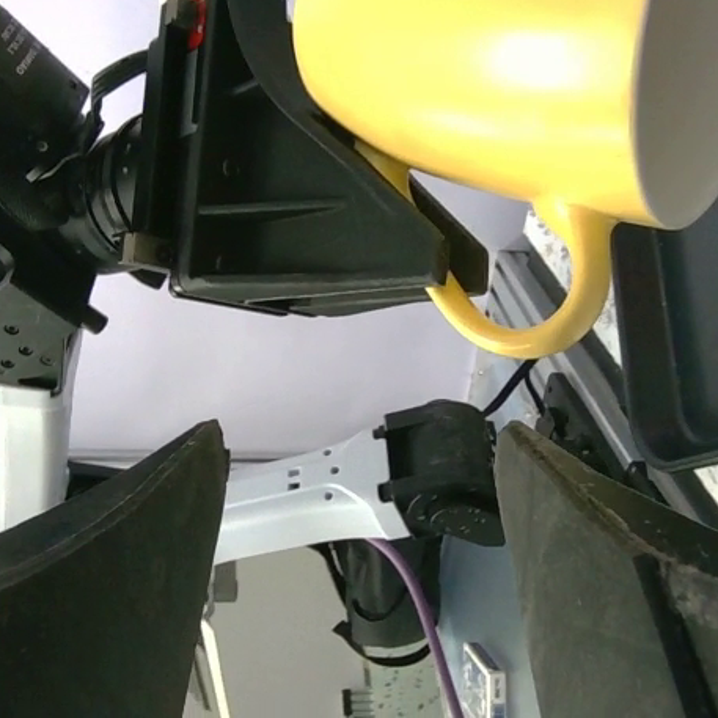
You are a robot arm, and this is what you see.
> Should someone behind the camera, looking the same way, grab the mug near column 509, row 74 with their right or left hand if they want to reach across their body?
left
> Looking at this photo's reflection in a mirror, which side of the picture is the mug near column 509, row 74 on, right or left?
left
